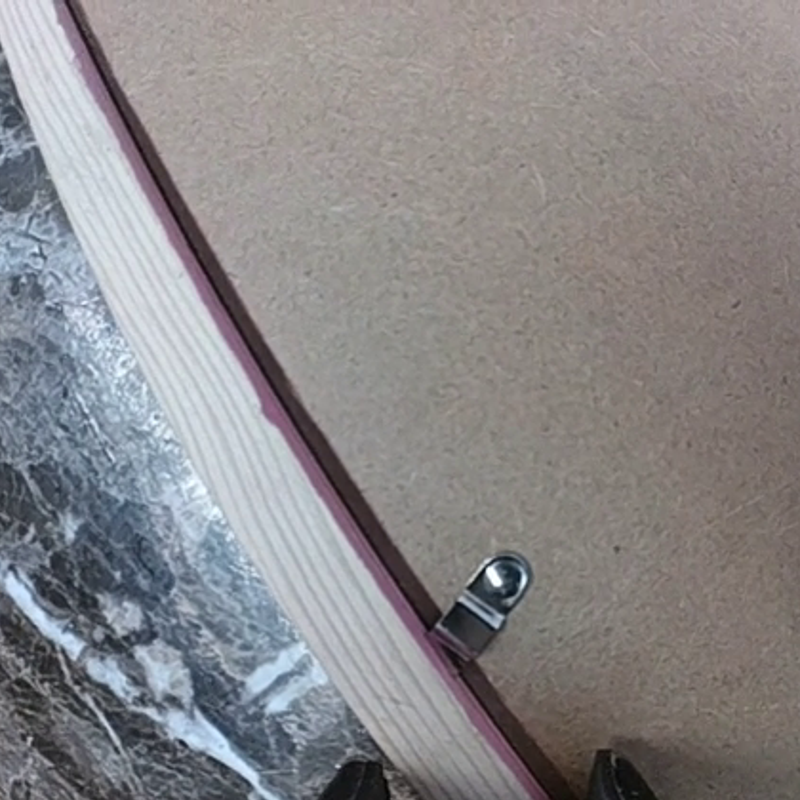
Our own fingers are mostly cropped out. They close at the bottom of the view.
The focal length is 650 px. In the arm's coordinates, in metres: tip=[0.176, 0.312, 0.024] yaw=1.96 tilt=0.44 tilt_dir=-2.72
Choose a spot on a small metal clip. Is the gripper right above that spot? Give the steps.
Small metal clip: pixel (498, 585)
Going straight down, the gripper lands at: (486, 779)
Error right in the image ≈ 0.002 m
Error up in the image ≈ 0.033 m
Image right, in the arm's axes = (cos(yaw), sin(yaw)) = (cos(1.96), sin(1.96)) = (-0.379, 0.925)
Image up, in the arm's axes = (-sin(yaw), cos(yaw)) = (-0.925, -0.379)
Move = error right * image right + error up * image up = 0.002 * (-0.379, 0.925) + 0.033 * (-0.925, -0.379) = (-0.031, -0.011) m
Goal = tip + move = (0.176, 0.312) + (-0.031, -0.011) = (0.145, 0.301) m
Length of the move = sqrt((-0.031)^2 + (-0.011)^2) = 0.033 m
Lined up (within 0.02 m)? 0.033 >= 0.02, so no
